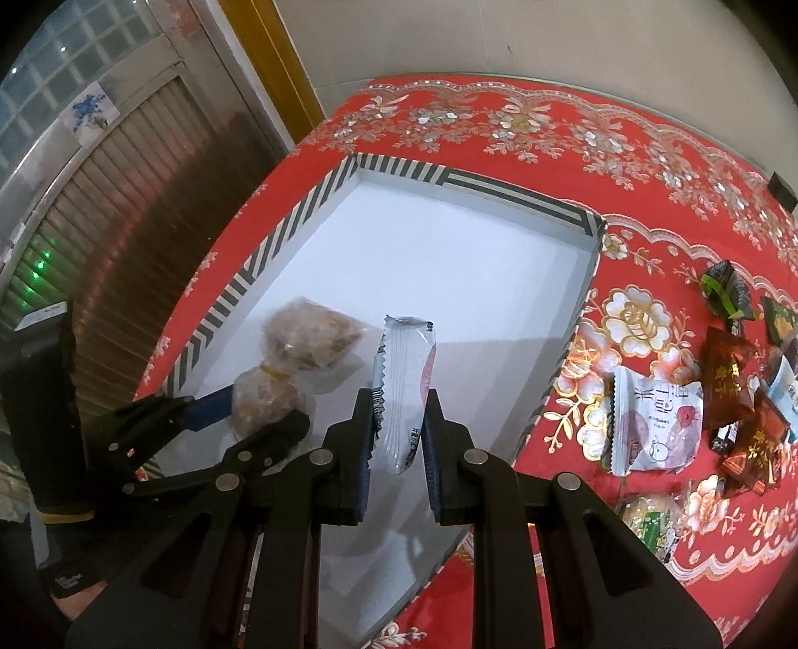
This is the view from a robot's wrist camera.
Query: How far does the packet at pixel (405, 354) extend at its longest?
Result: ~0.055 metres
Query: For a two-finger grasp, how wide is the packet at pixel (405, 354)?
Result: ~0.019 metres
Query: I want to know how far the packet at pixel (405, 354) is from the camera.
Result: ~0.104 metres
